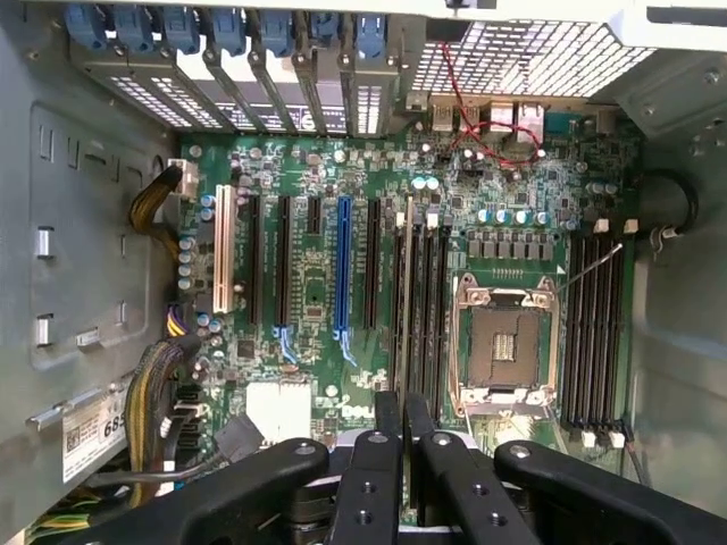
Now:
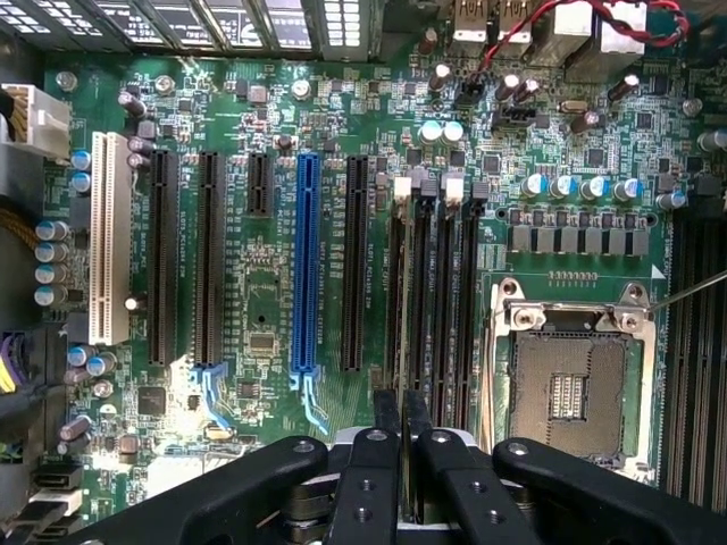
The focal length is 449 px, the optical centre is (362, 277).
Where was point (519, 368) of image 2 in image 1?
[474, 329]
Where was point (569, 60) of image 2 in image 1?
[505, 139]
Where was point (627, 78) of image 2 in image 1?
[539, 152]
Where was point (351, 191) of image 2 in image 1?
[371, 220]
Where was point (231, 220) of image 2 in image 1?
[295, 237]
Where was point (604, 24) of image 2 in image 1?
[519, 125]
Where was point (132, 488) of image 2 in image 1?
[233, 403]
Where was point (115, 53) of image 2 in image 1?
[224, 134]
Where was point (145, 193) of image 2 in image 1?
[243, 220]
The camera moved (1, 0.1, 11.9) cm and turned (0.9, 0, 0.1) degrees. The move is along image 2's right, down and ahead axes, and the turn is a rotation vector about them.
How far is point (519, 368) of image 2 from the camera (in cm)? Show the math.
Same point in image 1: (474, 329)
Lens distortion: small
With the camera's turn undone = (474, 329) rotated by (-0.9, 0, -0.1) degrees = (474, 336)
Parallax in x = 474 − 519 = -45 px
Pixels from centre = 474 − 362 = 112 px
Depth = (focal length × move right − pixels from centre × move ahead) / parallax = (449 × 1 − 112 × 11.9) / (-45) = (449 − 1332.8) / (-45) = -883.8 / (-45) = 19.6 cm
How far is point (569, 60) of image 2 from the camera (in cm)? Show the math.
Same point in image 1: (505, 139)
Lens distortion: small
With the camera's turn undone = (505, 139) rotated by (-0.9, 0, -0.1) degrees = (504, 146)
Parallax in y = 146 − 60 = 86 px
Pixels from centre = 146 − 277 = -131 px
Depth = (focal length × move down − pixels from centre × move ahead) / parallax = (449 × 0.1 − (-131) × 11.9) / 86 = (44.9 − (-1558.9)) / 86 = 1603.8 / 86 = 18.6 cm
